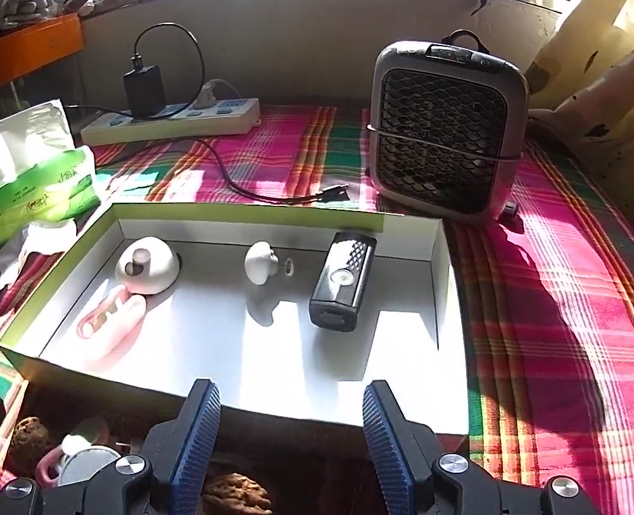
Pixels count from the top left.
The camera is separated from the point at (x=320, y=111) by 20.6 inches.
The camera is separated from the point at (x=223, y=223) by 10.6 inches.
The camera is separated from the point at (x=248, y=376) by 7.6 inches.
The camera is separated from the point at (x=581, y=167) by 16.7 inches.
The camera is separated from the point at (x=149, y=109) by 18.6 inches.
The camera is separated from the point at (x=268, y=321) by 8.8 inches.
